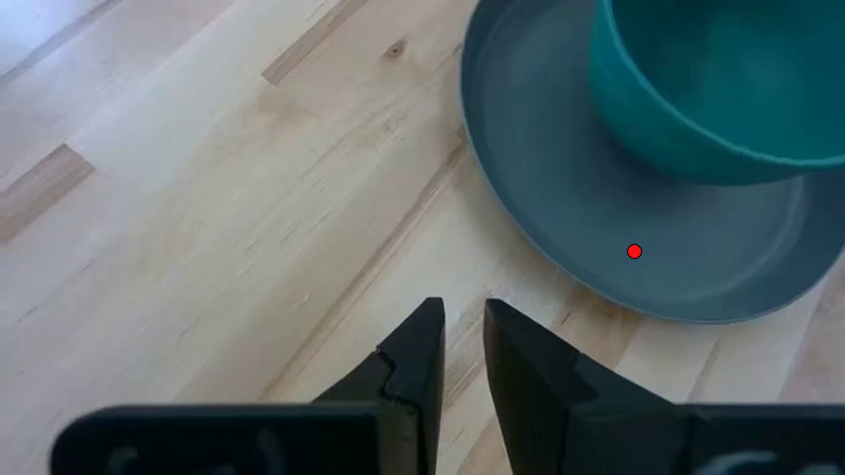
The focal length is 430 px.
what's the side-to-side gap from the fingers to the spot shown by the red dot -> Probably 114 millimeters to the right.
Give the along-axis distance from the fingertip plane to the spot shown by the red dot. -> Around 142 millimeters to go.
